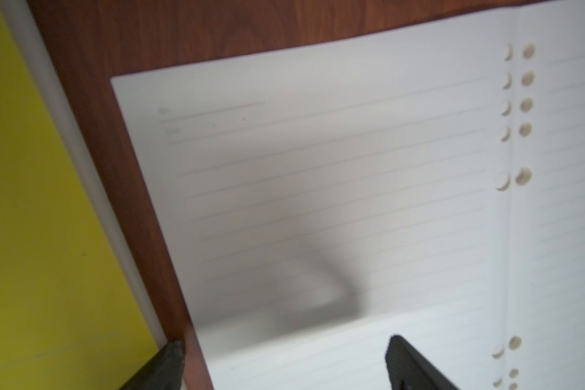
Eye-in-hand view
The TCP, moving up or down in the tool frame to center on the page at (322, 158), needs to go 63 mm up.
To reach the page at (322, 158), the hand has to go right.
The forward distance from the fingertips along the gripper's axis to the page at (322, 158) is 29 mm.
